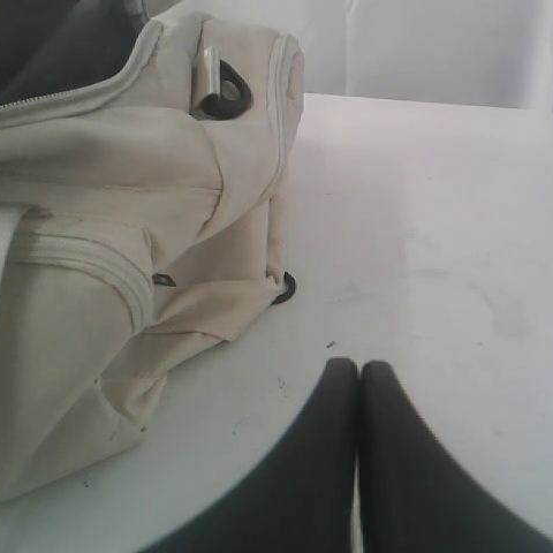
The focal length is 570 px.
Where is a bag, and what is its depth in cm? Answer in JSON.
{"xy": [138, 218], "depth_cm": 24.0}
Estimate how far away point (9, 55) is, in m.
0.404
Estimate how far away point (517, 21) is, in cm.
72.2
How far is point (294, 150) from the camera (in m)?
0.576
